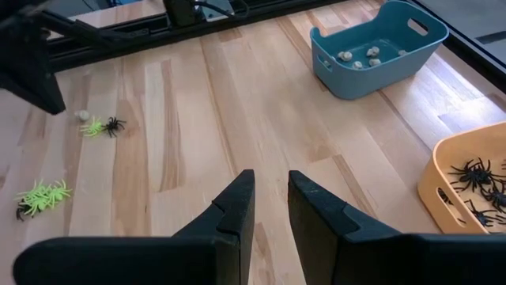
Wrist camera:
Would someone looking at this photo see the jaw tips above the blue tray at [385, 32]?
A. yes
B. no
B
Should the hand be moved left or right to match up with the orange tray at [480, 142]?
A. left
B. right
B
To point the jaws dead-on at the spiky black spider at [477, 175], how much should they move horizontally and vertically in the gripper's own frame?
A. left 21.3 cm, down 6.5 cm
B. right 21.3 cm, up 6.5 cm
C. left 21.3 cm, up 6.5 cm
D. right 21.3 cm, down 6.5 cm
D
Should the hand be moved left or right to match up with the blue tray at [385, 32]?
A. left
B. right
B
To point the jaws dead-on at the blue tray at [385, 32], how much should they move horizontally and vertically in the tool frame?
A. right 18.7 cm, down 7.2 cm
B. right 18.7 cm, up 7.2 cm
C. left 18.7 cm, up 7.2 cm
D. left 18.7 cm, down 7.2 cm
B
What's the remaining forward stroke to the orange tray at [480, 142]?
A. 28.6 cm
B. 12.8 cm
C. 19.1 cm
B
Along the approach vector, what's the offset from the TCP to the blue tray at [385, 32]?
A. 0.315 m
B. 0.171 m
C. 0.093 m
A
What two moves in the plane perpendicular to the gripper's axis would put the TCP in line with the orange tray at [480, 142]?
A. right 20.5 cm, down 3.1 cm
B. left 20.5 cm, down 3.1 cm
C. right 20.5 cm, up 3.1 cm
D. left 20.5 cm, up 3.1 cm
A
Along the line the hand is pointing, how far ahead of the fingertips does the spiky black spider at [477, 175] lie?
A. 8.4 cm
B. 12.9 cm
B
